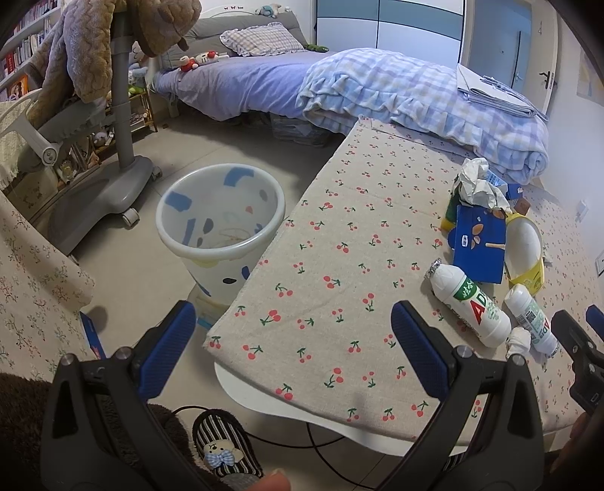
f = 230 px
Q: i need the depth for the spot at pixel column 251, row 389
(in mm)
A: 154 mm
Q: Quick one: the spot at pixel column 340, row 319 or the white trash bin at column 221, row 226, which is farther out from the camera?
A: The white trash bin at column 221, row 226
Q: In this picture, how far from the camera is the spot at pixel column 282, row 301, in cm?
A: 20.7 cm
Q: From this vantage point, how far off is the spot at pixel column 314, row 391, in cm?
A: 15.0 cm
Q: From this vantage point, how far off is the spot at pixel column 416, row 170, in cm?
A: 36.3 cm
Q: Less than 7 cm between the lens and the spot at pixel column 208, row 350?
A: No
